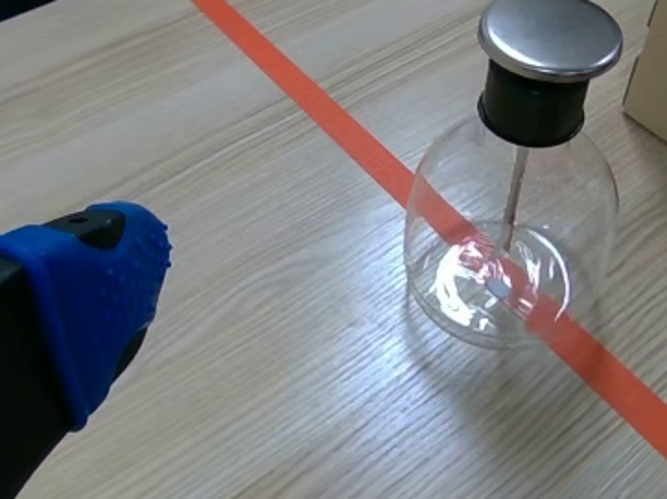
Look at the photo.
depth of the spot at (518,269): 0.300 metres
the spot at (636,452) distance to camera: 0.305 metres
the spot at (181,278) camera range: 0.378 metres
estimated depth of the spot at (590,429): 0.312 metres
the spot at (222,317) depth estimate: 0.363 metres
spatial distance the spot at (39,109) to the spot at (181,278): 0.171 metres
